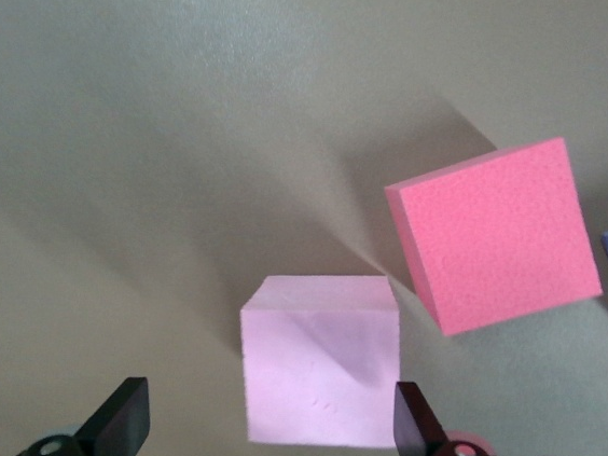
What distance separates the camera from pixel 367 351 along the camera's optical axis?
0.16 meters

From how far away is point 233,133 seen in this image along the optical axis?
217mm

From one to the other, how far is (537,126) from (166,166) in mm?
188

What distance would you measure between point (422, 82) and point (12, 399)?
11.72 inches

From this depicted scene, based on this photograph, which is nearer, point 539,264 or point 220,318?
point 539,264

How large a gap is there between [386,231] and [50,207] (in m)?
0.19

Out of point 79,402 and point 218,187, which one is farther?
point 79,402

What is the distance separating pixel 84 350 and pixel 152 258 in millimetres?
72

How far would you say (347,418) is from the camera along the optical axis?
0.545 ft

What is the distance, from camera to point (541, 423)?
22.0 cm

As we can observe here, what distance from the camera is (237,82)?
21.4 cm

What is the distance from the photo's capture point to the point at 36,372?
0.24m

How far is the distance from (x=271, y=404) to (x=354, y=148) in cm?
12.7

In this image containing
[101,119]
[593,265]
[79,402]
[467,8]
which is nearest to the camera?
[593,265]

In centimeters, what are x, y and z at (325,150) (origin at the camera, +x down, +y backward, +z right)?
(-3.9, -21.4, 1.1)

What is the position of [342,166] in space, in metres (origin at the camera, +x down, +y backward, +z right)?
(-0.031, -0.214, 0.019)

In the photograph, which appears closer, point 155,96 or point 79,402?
point 155,96

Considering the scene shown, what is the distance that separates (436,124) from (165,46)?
142 millimetres

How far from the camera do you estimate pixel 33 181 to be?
0.23 m

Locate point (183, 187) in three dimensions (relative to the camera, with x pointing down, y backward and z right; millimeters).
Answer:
(-22, -223, -64)

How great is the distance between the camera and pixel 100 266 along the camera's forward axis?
0.763 feet

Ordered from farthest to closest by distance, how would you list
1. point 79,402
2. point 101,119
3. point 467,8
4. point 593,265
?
point 79,402 > point 101,119 > point 467,8 > point 593,265

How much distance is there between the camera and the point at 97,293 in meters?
0.23
